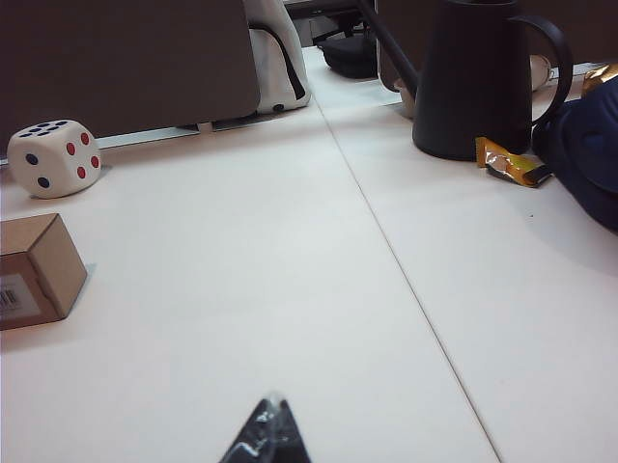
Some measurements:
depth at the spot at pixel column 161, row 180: 59.1 centimetres
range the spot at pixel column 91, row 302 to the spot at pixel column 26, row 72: 48.1 centimetres
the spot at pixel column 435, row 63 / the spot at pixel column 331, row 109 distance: 28.8 centimetres
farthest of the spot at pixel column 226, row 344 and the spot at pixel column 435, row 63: the spot at pixel column 435, row 63
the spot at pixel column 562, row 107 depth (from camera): 46.7 centimetres
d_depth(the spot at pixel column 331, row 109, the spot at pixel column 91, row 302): 40.5 centimetres
